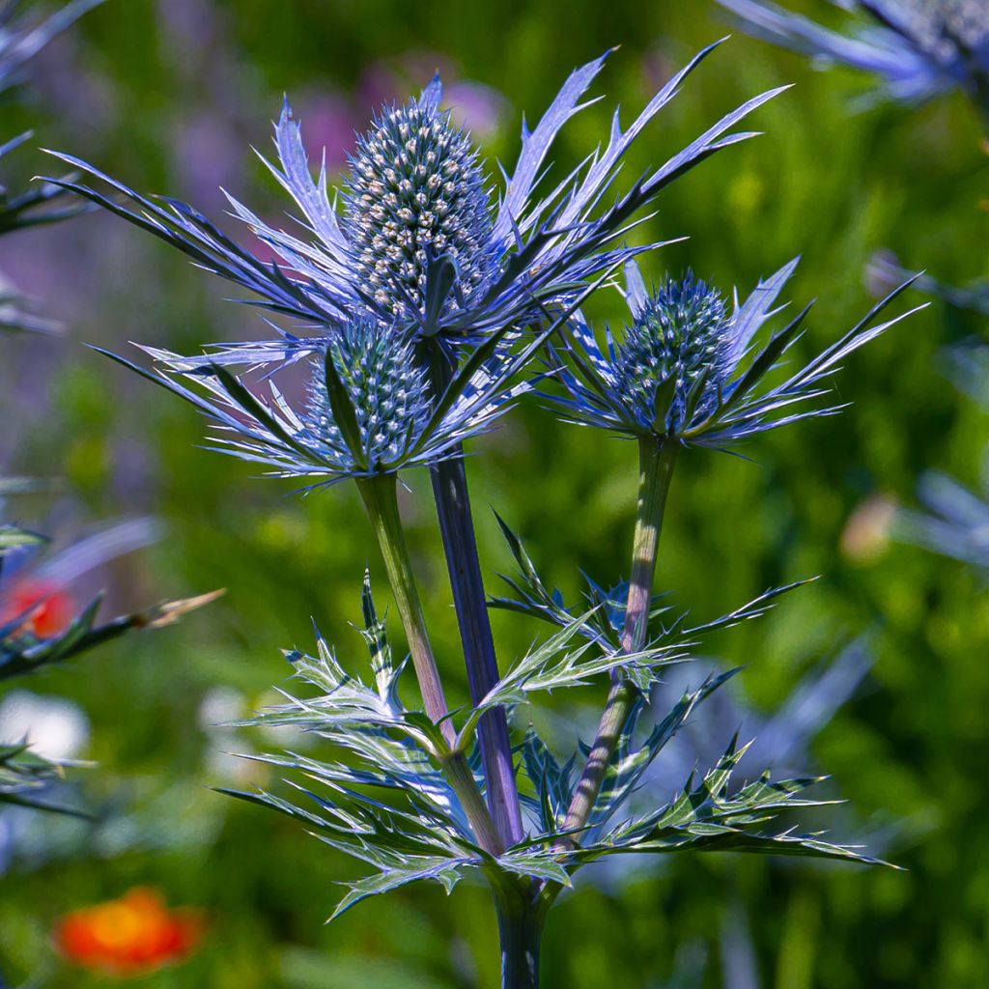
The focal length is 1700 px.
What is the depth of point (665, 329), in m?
0.245
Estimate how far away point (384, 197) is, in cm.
24.4
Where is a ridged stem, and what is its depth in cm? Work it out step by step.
Location: (476, 625)
Edges: (433, 348), (511, 842)
Size in the image = √((511 − 433)² + (842 − 348)²) = 500 px
Real size ≈ 6.8 cm
Depth = focal length × real size ÷ size in the image = 1700 × 6.8 ÷ 500 = 23.1 cm
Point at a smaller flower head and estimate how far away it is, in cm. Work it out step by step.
Location: (353, 405)
Edges: (119, 360), (528, 389)
Size in the image = √((528 − 119)² + (389 − 360)²) = 410 px
Real size ≈ 5.5 cm
Depth = focal length × real size ÷ size in the image = 1700 × 5.5 ÷ 410 = 22.8 cm
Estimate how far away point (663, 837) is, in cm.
22.4
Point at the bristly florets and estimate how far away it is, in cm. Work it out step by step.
Location: (428, 223)
Edges: (57, 183), (749, 134)
Size in the image = √((749 − 57)² + (183 − 134)²) = 694 px
Real size ≈ 9.7 cm
Depth = focal length × real size ÷ size in the image = 1700 × 9.7 ÷ 694 = 23.8 cm
